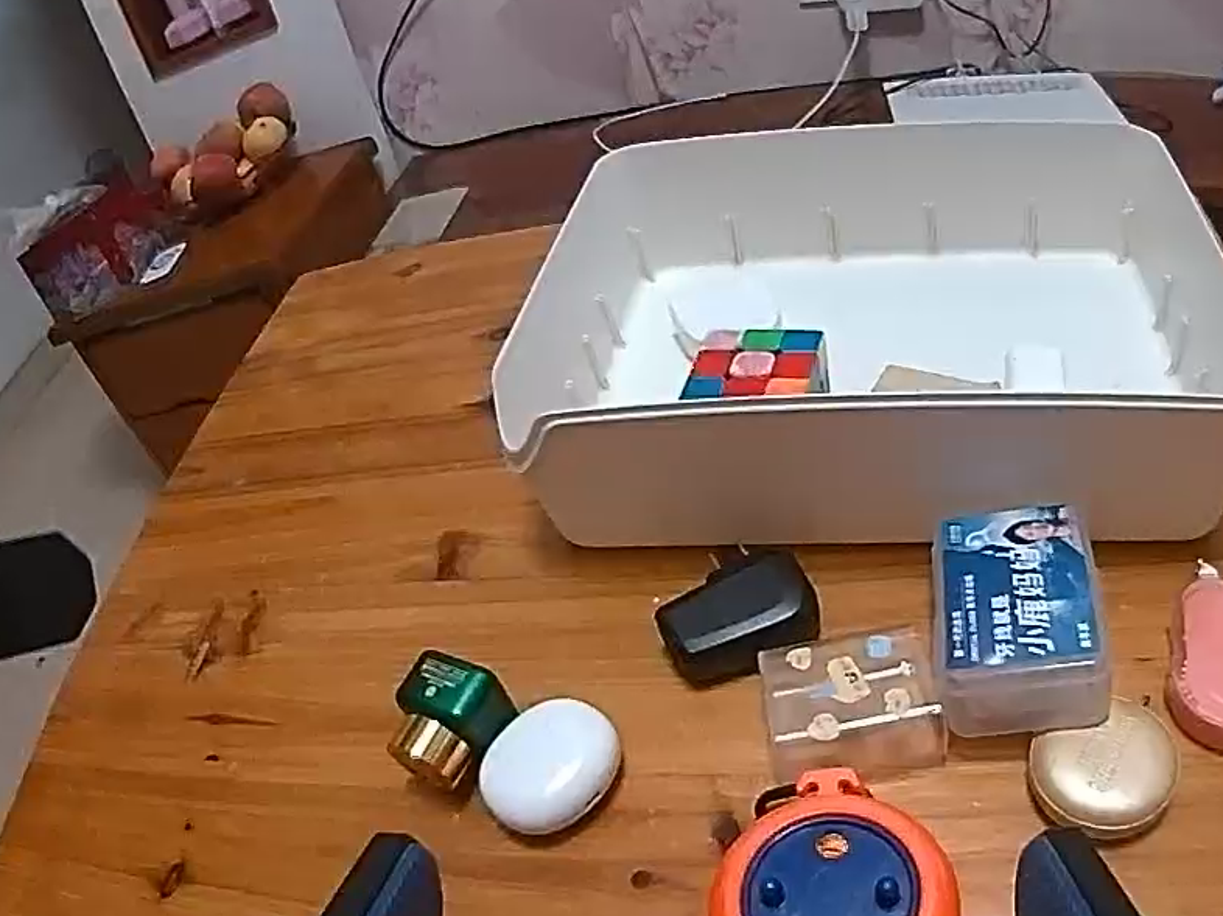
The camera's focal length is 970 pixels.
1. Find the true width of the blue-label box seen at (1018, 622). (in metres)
0.057 metres
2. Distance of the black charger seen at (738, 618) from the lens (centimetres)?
35.7 centimetres
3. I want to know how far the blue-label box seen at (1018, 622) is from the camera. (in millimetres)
308 millimetres
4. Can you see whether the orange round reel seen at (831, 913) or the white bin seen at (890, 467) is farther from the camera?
the white bin
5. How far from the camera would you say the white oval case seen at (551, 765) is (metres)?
0.330 metres
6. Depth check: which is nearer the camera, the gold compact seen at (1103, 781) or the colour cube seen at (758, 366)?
the gold compact
